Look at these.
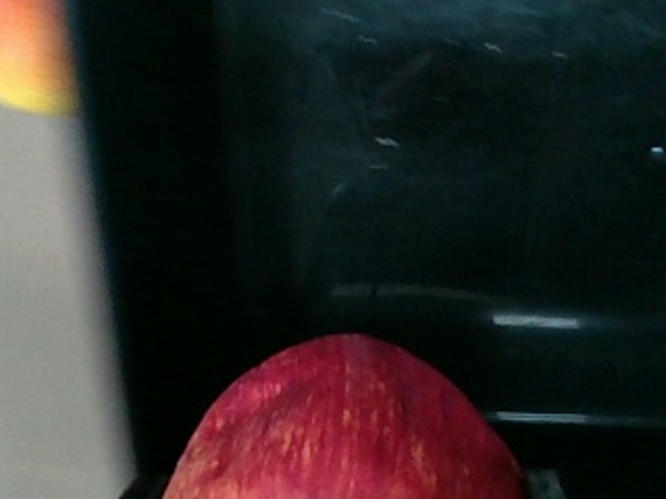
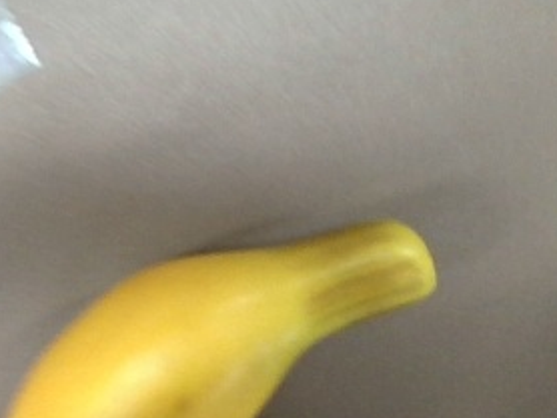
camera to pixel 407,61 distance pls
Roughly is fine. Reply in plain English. Roughly 166mm.
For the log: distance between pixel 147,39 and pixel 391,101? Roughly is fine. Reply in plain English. 51mm or so.
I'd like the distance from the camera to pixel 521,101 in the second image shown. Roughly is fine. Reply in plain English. Roughly 171mm.
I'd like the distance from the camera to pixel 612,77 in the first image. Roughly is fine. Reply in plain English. About 258mm.
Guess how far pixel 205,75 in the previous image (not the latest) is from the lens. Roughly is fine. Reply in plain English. Roughly 265mm.
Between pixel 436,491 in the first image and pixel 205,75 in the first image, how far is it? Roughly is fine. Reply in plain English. Somewhere around 172mm.
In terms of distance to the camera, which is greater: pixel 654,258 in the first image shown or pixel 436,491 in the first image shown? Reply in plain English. Pixel 654,258 in the first image shown lies farther out.
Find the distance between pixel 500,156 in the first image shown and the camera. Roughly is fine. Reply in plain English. 275mm.
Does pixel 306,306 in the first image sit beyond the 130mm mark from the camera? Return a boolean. True
